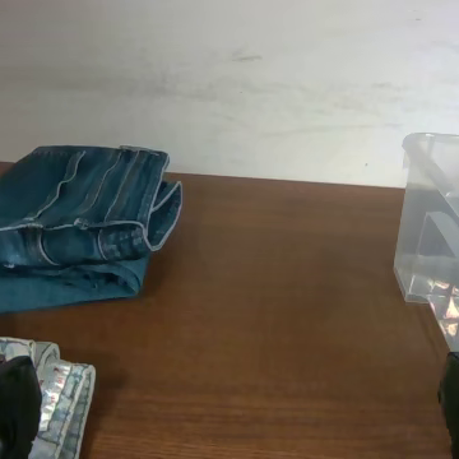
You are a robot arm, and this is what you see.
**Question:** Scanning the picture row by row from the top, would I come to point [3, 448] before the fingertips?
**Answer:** no

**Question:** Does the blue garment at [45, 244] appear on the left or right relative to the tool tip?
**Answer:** left

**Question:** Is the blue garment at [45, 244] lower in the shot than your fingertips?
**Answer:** no

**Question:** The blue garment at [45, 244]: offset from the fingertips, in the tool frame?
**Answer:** 0.167 m to the left / 0.091 m down / 0.235 m forward

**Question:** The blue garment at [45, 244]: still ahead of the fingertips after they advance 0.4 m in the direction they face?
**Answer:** no

